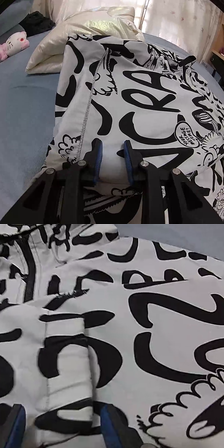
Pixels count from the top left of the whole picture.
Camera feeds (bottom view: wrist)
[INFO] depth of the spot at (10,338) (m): 0.17
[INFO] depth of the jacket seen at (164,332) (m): 0.18
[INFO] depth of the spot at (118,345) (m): 0.17
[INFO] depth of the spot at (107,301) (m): 0.20
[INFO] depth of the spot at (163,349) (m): 0.17
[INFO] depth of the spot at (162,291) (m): 0.22
